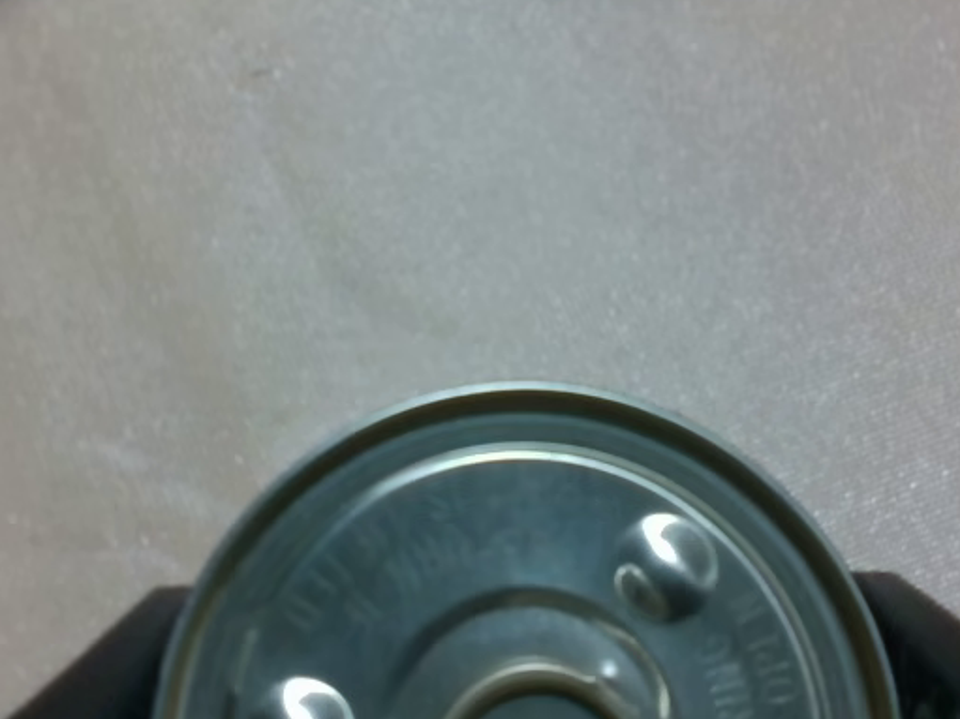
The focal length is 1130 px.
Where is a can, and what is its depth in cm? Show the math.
Location: (523, 603)
Endpoints: (188, 603), (863, 603)
Span in the image = 863 - 188 = 675 px
Physical span ≈ 5.7 cm
Distance = focal length · physical span / span in the image = 1130 · 5.7 / 675 = 9.5 cm
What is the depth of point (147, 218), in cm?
14.0
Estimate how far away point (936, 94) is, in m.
0.151
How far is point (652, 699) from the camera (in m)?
0.090
